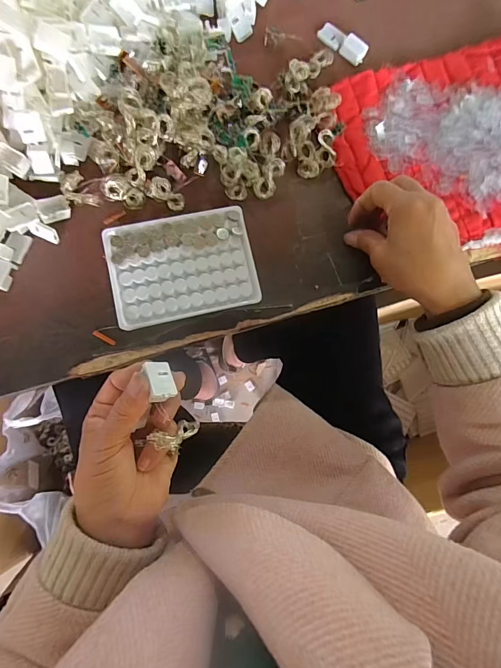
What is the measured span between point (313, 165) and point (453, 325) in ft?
0.686

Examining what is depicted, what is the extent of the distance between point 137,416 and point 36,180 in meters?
0.251

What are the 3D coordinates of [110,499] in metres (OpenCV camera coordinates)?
(-0.097, 0.114, 0.259)

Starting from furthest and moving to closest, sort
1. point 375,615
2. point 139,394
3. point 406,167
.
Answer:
point 406,167 > point 139,394 > point 375,615

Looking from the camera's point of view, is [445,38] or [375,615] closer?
[375,615]

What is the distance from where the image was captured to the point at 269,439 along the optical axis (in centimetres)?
41.4

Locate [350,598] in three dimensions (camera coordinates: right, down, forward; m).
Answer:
(0.048, 0.128, 0.182)

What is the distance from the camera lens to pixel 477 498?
11.71 inches

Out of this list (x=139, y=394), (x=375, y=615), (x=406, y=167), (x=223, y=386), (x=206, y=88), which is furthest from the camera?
(x=223, y=386)

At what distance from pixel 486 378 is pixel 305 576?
20.3cm

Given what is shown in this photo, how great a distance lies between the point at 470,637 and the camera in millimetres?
174

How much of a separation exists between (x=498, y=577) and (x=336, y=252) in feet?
0.920

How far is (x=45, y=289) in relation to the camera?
13.73 inches

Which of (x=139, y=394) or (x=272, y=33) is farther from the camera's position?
(x=272, y=33)

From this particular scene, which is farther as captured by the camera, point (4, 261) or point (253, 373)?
point (253, 373)

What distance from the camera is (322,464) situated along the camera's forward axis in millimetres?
409

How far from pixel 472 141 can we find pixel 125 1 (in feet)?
1.193

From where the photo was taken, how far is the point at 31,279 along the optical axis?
1.143ft

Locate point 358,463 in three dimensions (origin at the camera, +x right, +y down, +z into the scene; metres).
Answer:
(0.117, 0.141, 0.408)

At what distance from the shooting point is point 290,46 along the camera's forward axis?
39.7 centimetres

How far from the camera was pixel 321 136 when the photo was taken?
1.186 ft

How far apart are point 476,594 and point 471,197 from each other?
36.1cm

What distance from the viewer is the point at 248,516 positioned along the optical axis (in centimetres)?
24.0
